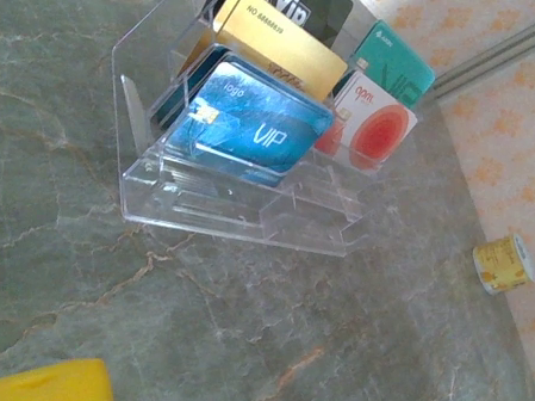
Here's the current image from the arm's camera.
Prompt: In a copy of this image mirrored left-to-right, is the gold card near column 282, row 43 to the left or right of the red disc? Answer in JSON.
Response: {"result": "right"}

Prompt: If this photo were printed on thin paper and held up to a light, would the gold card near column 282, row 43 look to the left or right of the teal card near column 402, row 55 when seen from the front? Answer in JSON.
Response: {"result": "left"}

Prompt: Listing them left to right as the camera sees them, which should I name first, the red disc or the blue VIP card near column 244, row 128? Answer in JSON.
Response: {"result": "the blue VIP card"}

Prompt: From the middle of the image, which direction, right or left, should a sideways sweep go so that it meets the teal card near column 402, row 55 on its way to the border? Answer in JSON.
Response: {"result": "right"}

